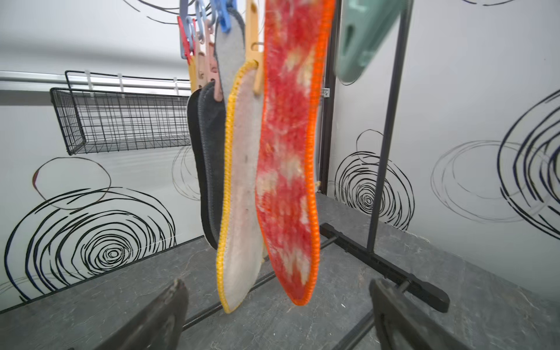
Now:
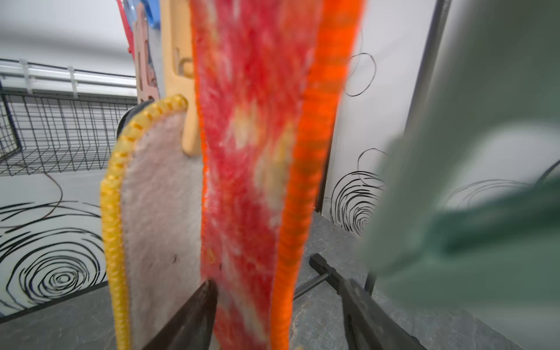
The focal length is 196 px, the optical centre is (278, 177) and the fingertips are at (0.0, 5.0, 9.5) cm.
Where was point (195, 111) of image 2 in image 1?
[261, 67]
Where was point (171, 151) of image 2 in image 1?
[250, 89]
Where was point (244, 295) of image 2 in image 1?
[288, 156]
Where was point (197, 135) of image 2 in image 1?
[261, 81]
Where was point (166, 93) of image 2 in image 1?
[246, 60]
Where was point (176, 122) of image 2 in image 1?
[253, 73]
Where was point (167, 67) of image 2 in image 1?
[247, 47]
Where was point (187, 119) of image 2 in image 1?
[257, 72]
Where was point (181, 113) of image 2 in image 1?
[255, 69]
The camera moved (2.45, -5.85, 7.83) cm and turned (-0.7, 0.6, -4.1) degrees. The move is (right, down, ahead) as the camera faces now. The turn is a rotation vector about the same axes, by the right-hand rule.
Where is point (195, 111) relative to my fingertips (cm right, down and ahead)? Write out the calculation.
Same point in image 1: (261, 67)
Lens distortion: small
Without the rotation = (261, 67) rotated by (0.7, -0.6, 4.1) degrees = (267, 63)
Disparity in x = 267 - 195 = 72 px
Pixels from centre = 267 - 278 = -11 px
Depth = (focal length * move right - pixels from centre * move ahead) / disparity = (196 * 2.45 - (-11) * 7.83) / 72 = (480.2 - (-86.13)) / 72 = 566.33 / 72 = 7.9 cm
Right of the camera ≈ -3.3 cm
Down from the camera ≈ -2.5 cm
From the fingertips = (right, down, depth) - fingertips = (-3.3, -2.5, 7.9) - (0.0, 5.0, 9.5) = (-3.3, -7.5, -1.6) cm
Would the fingertips close on that exact spot? no
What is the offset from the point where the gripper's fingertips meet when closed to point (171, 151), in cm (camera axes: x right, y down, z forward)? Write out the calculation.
Same point in image 1: (250, 89)
Lens distortion: small
Without the rotation = (250, 89) rotated by (0.7, -0.6, 4.1) degrees = (254, 84)
Disparity in x = 254 - 171 = 83 px
Pixels from centre = 254 - 278 = -24 px
Depth = (focal length * move right - pixels from centre * move ahead) / disparity = (196 * 2.45 - (-24) * 7.83) / 83 = (480.2 - (-187.92)) / 83 = 668.12 / 83 = 8.0 cm
Right of the camera = (x - centre x) * depth / focal length = (171 - 278) * 8.0 / 196 = -4.4 cm
Down from the camera = (y - centre y) * depth / focal length = (151 - 177) * 8.0 / 196 = -1.1 cm
From the fingertips = (right, down, depth) - fingertips = (-4.4, -1.1, 8.0) - (0.0, 5.0, 9.5) = (-4.4, -6.1, -1.5) cm
Would the fingertips close on that exact spot? no
